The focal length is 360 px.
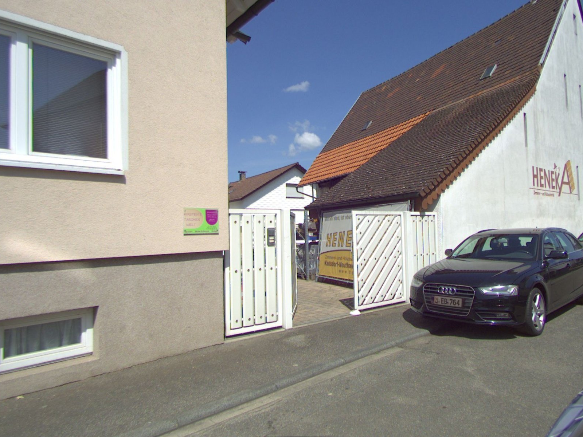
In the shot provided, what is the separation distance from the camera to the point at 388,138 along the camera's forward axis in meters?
16.4

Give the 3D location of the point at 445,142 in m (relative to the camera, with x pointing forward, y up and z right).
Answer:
(9.58, 1.96, 4.12)

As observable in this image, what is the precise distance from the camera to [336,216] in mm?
9813

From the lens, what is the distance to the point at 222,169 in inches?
196

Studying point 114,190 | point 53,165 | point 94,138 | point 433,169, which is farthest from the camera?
point 433,169

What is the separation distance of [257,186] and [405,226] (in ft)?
77.9

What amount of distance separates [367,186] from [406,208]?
7.08 ft

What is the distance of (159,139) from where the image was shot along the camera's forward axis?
443 centimetres

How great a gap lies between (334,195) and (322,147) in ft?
43.6

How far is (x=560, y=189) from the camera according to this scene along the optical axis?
12.0 metres

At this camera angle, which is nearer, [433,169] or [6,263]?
[6,263]

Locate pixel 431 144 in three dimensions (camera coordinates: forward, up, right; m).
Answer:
(10.10, 2.02, 3.97)

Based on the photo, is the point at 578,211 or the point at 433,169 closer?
the point at 433,169

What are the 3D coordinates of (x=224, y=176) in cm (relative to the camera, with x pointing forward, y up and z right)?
(498, 56, -91)

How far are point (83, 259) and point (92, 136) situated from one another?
142 cm

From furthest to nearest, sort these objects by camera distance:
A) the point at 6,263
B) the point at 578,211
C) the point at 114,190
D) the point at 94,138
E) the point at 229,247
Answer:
the point at 578,211 → the point at 229,247 → the point at 94,138 → the point at 114,190 → the point at 6,263

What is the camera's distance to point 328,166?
19925 millimetres

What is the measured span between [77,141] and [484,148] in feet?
28.3

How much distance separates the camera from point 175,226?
4517 mm

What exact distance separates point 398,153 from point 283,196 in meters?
21.1

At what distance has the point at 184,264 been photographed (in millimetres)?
4610

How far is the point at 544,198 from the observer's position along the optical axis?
11.0 m
